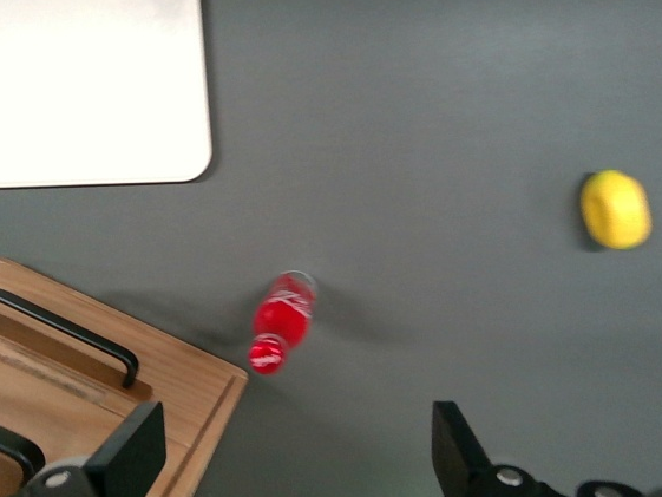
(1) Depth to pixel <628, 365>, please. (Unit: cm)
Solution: ~55.4 cm
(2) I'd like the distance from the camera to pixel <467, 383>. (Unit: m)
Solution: ~0.562 m
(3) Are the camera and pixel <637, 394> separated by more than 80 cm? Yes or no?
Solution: no
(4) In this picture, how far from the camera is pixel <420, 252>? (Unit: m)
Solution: ~0.531 m
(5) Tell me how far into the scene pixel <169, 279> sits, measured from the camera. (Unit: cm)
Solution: ~54.5 cm
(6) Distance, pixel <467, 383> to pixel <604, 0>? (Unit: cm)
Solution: ~44.6 cm
